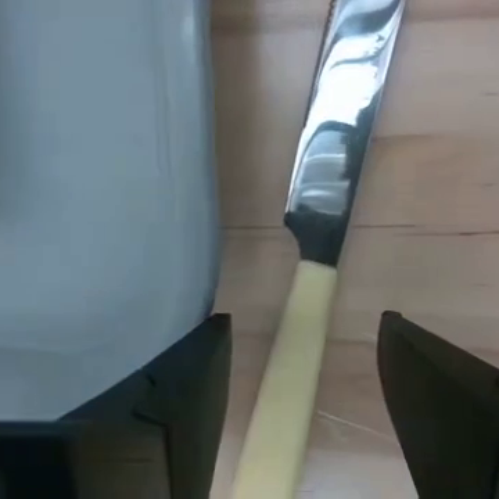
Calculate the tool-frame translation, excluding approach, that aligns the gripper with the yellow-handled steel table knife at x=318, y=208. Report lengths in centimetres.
0.3 centimetres right, then 2.6 centimetres up

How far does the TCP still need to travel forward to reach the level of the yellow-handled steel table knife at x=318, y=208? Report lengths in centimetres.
1.3 centimetres

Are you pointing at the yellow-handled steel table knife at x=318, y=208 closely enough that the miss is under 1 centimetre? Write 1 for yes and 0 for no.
0

